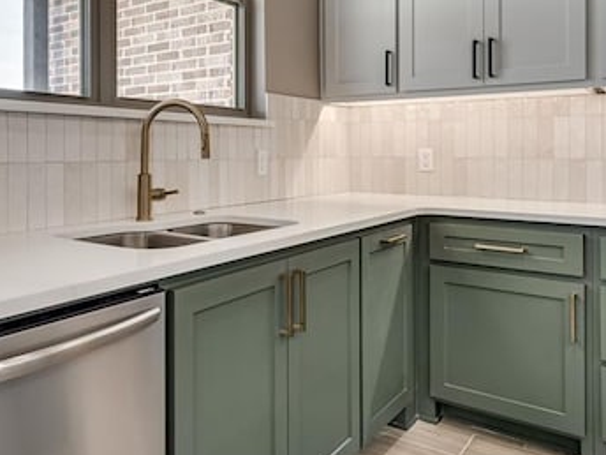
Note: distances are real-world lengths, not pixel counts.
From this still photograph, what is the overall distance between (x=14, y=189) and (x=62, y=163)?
0.60 ft

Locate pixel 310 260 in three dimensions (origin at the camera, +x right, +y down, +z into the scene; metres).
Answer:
(0.02, 0.09, 1.79)

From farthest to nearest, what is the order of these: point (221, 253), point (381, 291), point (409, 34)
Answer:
point (409, 34)
point (381, 291)
point (221, 253)

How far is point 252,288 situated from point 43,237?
601mm

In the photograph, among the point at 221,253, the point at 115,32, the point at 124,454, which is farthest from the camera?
the point at 115,32

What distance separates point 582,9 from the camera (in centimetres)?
241

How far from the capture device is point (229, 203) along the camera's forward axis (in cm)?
246

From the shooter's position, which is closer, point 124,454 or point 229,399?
point 124,454

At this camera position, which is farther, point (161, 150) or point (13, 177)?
point (161, 150)

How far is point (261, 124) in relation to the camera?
2.61m

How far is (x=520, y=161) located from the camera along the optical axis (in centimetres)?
294

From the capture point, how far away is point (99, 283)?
1.08 m

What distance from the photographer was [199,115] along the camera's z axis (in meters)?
1.87

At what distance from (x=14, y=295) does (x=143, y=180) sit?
105cm

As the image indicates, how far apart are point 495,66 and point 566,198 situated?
0.70 m

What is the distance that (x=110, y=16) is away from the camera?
189 centimetres

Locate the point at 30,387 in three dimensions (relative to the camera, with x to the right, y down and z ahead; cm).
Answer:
(-46, 27, 97)

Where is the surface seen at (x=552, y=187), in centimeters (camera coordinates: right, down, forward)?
(112, -20, 289)

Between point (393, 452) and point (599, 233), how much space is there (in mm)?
1086

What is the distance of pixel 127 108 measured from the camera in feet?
6.46

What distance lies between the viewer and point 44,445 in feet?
3.30

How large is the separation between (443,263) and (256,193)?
826mm

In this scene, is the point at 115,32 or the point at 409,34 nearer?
the point at 115,32
